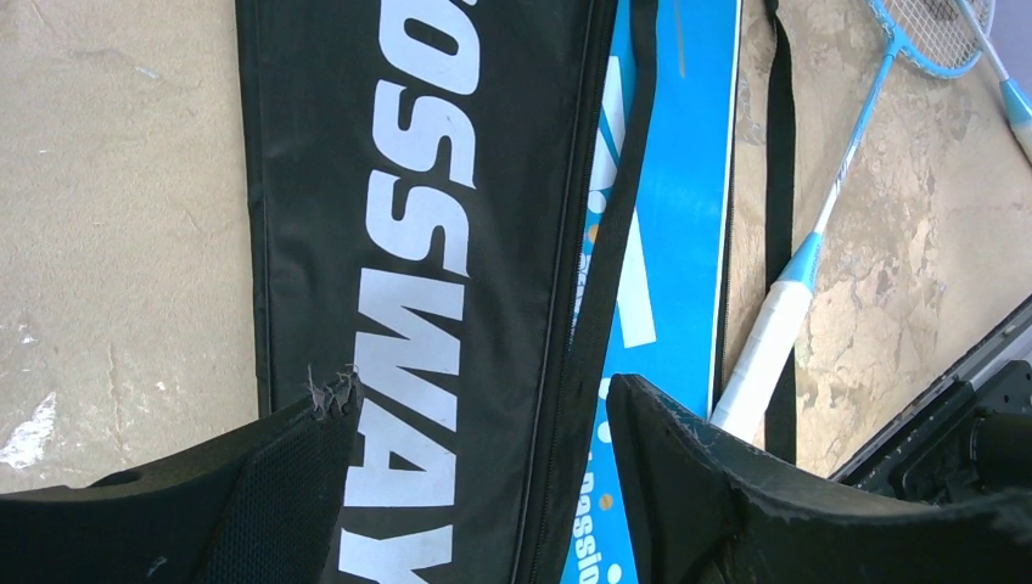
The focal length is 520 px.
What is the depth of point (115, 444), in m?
0.21
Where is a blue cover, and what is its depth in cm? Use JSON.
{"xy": [668, 301], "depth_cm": 31.4}
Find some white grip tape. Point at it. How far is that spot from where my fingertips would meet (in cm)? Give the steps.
Where the fingertips would meet: at (496, 385), depth ≈ 14.8 cm
White grip tape: at (742, 402), depth ≈ 30.6 cm
Forward = object depth - fingertip depth = 30.6 - 14.8 = 15.8 cm
Right of the fingertips ≈ 13.6 cm
Down from the fingertips ≈ 3.7 cm
Total distance = √(forward² + right² + down²) = √(15.8² + 13.6² + 3.7²) = 21.2 cm
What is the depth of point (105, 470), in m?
0.21
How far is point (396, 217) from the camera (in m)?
0.24
